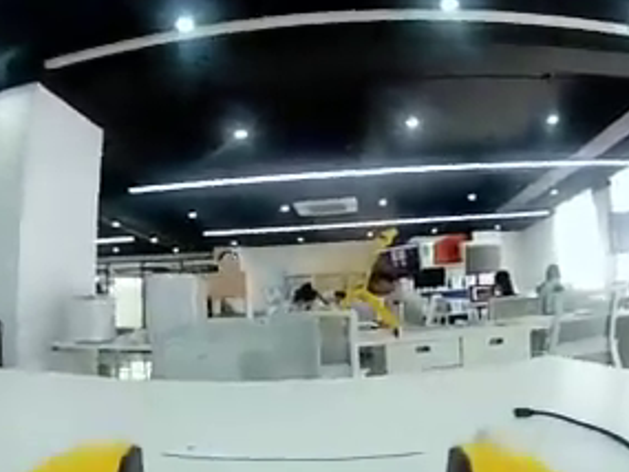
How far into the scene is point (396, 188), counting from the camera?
approx. 556 centimeters
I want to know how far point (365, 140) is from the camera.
approx. 509 centimeters
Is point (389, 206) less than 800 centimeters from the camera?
yes
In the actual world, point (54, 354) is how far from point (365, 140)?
approx. 379 centimeters
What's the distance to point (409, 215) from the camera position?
approx. 566 centimeters
